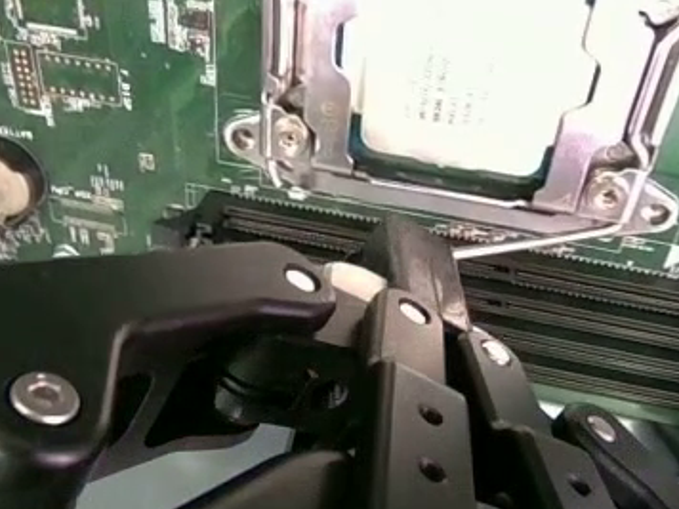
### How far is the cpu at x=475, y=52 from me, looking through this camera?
150 mm

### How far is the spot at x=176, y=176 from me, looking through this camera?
192 mm

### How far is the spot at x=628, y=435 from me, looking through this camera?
124 mm

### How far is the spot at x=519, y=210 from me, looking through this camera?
171 mm

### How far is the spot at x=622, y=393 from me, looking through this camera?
196 mm

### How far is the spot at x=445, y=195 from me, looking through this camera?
170 mm

